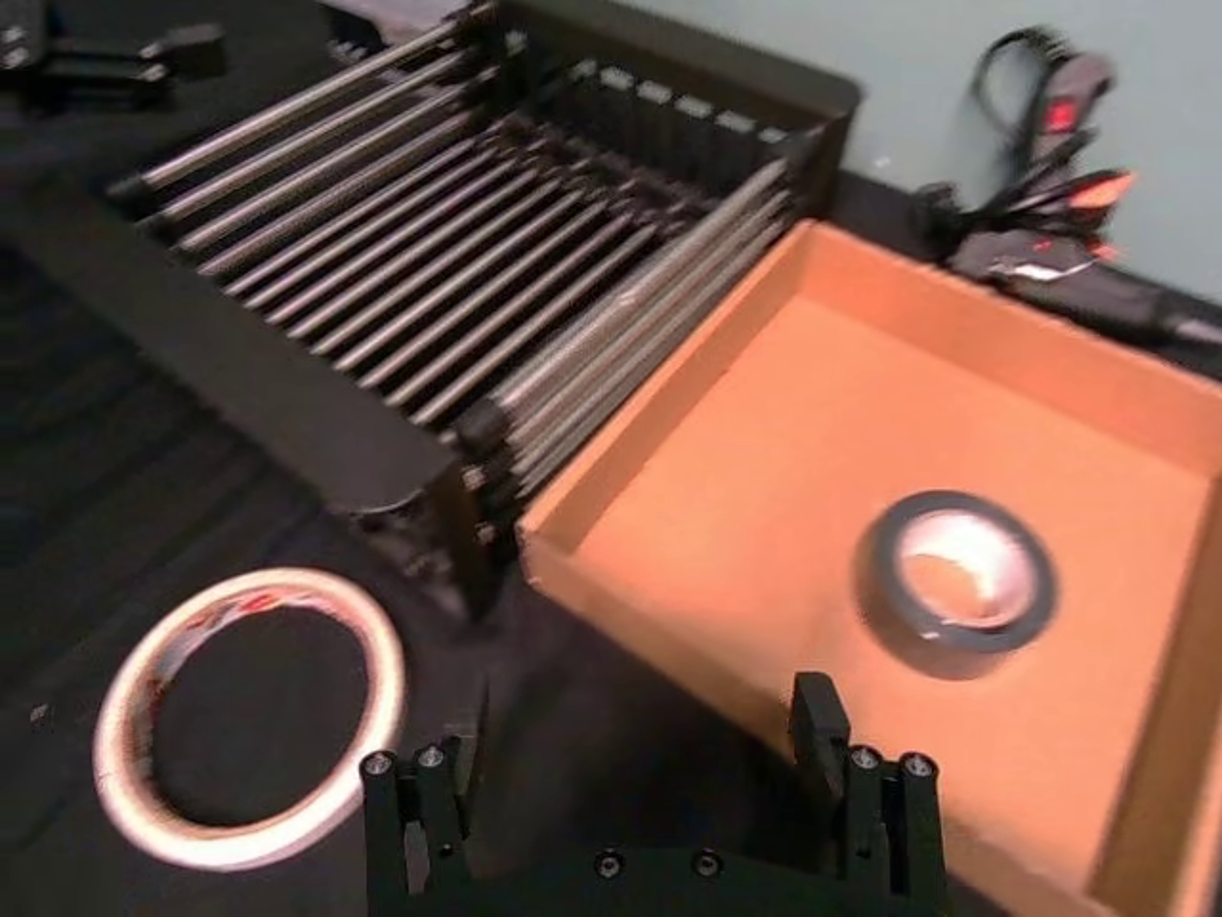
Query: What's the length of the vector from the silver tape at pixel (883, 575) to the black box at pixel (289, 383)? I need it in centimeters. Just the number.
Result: 19.2
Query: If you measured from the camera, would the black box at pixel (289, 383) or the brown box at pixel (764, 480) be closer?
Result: black box
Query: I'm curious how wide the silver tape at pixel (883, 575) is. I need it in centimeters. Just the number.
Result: 6.1
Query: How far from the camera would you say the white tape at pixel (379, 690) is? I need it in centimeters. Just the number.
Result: 23.8
